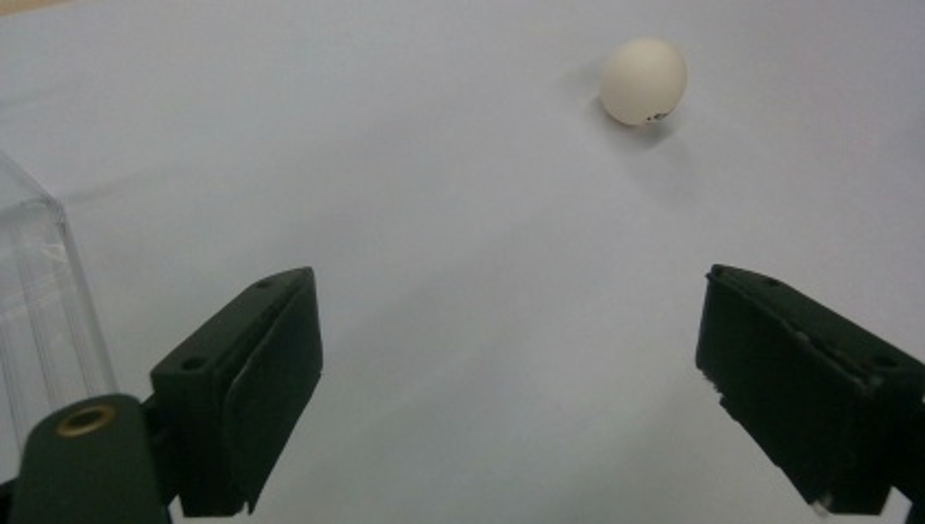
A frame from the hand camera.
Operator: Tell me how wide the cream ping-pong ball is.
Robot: ~1.5 inches
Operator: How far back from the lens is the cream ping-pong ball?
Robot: ~8.4 inches
